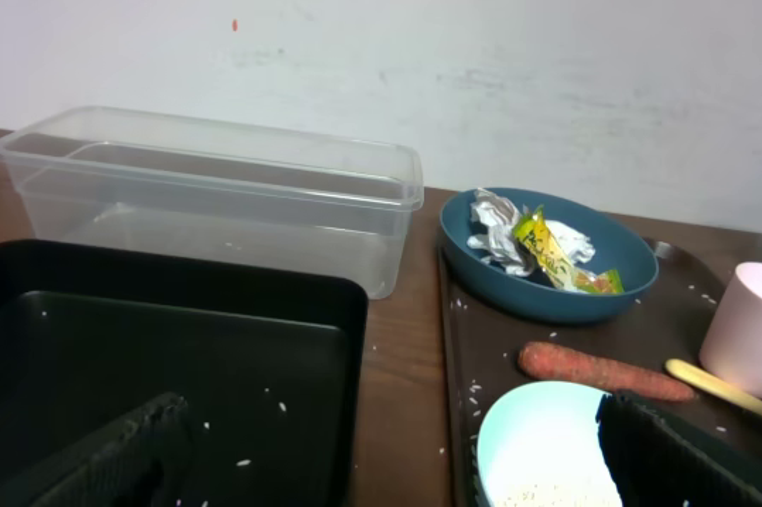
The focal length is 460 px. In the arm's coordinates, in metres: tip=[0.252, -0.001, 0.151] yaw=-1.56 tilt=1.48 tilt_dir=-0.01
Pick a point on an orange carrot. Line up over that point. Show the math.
Orange carrot: pixel (552, 360)
Going straight down, the gripper lands: below the picture
Error right in the picture ≈ 0.135 m
Error up in the picture ≈ 0.172 m
Picture right, in the arm's axes = (cos(yaw), sin(yaw)) = (cos(-1.56), sin(-1.56)) = (0.011, -1.000)
Picture up, in the arm's axes = (-sin(yaw), cos(yaw)) = (1.000, 0.011)
Move = error right × picture right + error up × picture up = 0.135 × (0.011, -1.000) + 0.172 × (1.000, 0.011) = (0.173, -0.133) m
Goal = tip + move = (0.252, -0.001) + (0.173, -0.133) = (0.425, -0.134) m
Length of the move = √(0.173² + (-0.133)²) = 0.218 m
Lined up before the move (within 0.02 m)? 0.218 ≥ 0.02, so no
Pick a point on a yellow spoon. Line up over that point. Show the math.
Yellow spoon: pixel (696, 377)
Going straight down, the gripper lands: below the picture
Error right in the picture ≈ 0.255 m
Error up in the picture ≈ 0.181 m
Picture right, in the arm's axes = (cos(yaw), sin(yaw)) = (cos(-1.56), sin(-1.56)) = (0.011, -1.000)
Picture up, in the arm's axes = (-sin(yaw), cos(yaw)) = (1.000, 0.011)
Move = error right × picture right + error up × picture up = 0.255 × (0.011, -1.000) + 0.181 × (1.000, 0.011) = (0.184, -0.253) m
Goal = tip + move = (0.252, -0.001) + (0.184, -0.253) = (0.436, -0.254) m
Length of the move = √(0.184² + (-0.253)²) = 0.313 m
Lined up before the move (within 0.02 m)? 0.313 ≥ 0.02, so no
